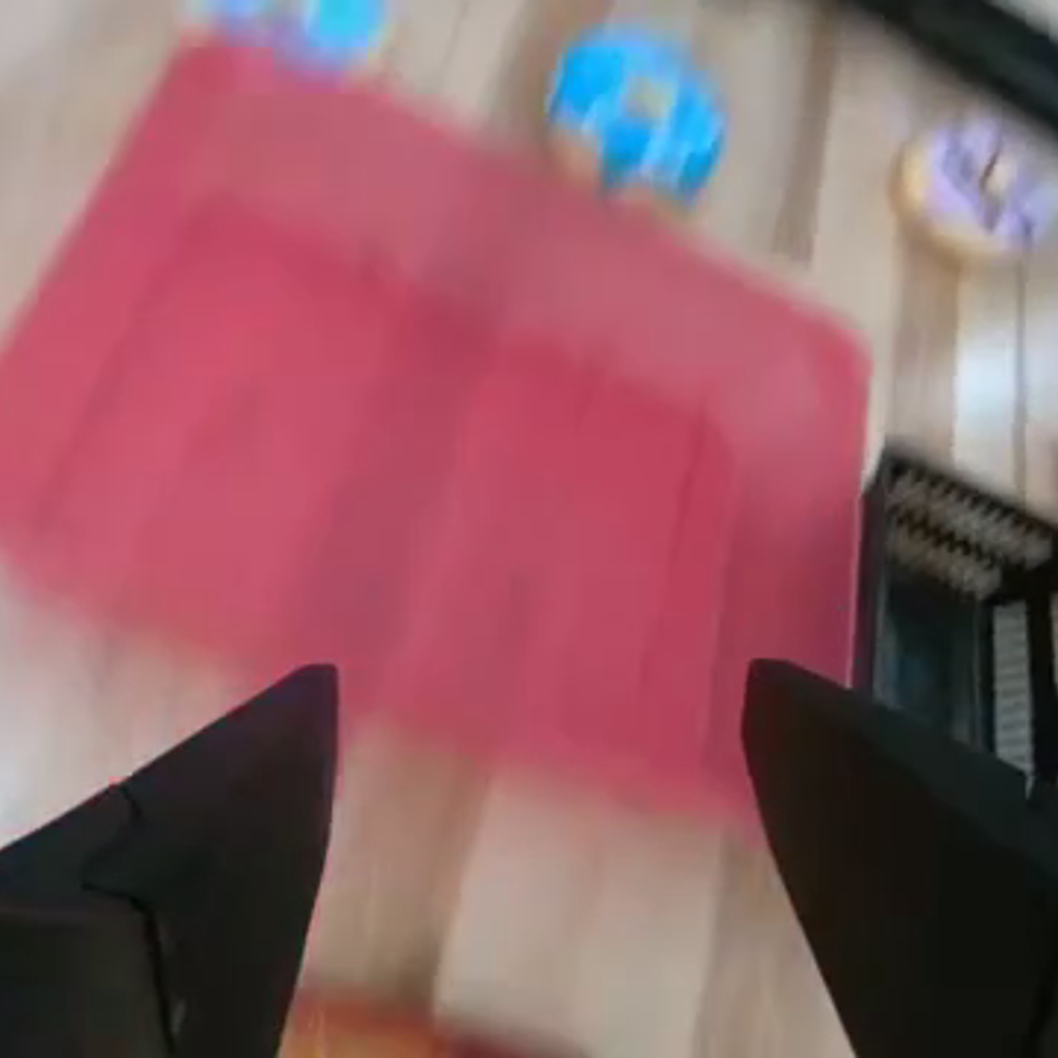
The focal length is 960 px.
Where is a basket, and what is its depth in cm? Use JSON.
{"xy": [985, 648], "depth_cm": 39.8}
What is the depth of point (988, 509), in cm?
36.9
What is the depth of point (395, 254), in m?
0.362
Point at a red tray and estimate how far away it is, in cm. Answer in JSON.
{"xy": [392, 427], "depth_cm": 33.9}
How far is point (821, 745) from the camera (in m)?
0.088
